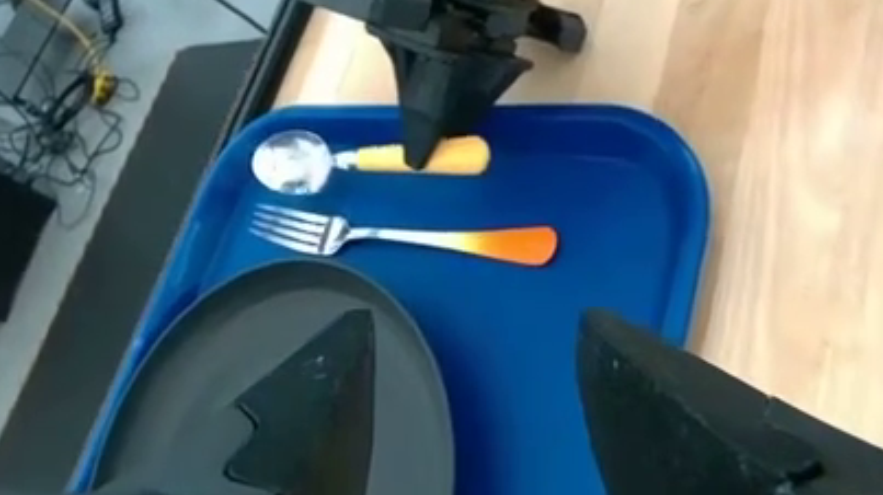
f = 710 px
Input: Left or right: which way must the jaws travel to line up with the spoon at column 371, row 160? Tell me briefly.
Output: Left, I think.
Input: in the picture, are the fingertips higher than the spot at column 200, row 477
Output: Yes.
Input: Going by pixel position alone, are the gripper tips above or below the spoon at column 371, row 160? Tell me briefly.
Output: The gripper tips appear below the spoon at column 371, row 160 in the photo.
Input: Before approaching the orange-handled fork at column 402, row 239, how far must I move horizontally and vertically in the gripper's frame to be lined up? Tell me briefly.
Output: Go 21 mm to the left and 105 mm down.
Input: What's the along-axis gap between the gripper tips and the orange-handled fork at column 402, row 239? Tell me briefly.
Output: 306 mm.
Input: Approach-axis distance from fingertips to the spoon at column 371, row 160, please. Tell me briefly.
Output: Roughly 330 mm ahead of the tips.
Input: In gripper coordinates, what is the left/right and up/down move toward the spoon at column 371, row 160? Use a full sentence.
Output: Move the gripper 40 mm to the left and 62 mm down.
